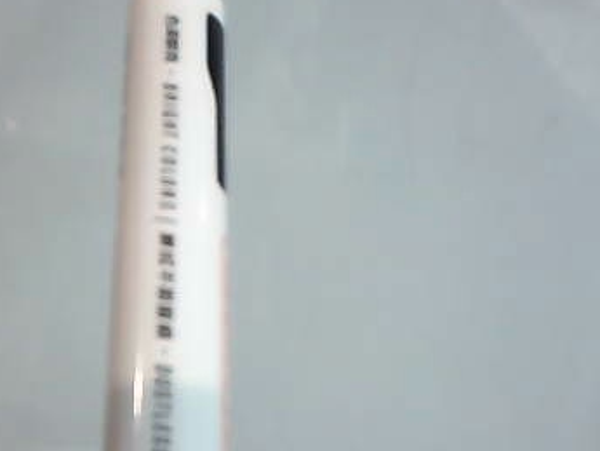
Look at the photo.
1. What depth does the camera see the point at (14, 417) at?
24.5 in
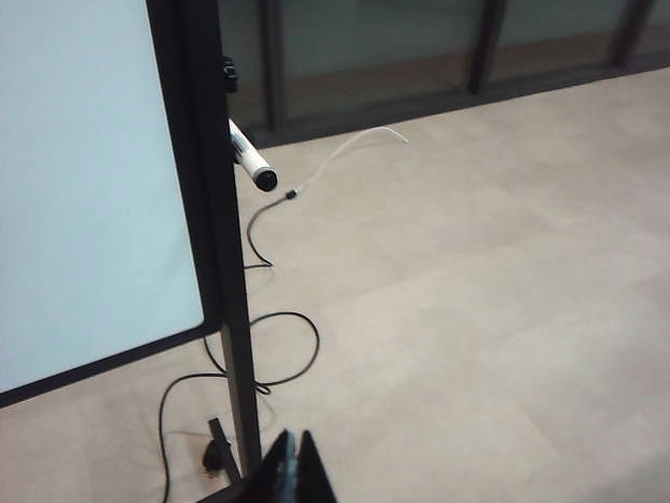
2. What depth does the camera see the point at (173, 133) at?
12.8 in
